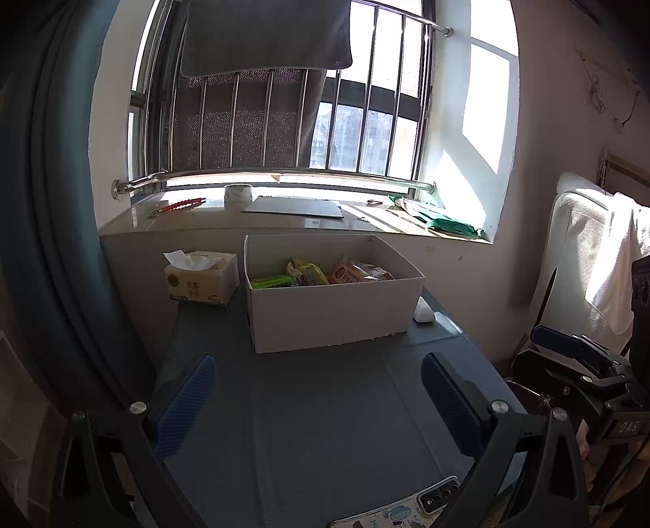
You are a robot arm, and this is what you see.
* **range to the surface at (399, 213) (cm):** 82.0
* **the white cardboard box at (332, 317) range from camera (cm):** 37.3
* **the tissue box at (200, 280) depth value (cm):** 43.1
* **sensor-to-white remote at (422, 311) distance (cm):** 48.1
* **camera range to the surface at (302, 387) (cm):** 32.7
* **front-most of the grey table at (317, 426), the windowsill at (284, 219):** grey table
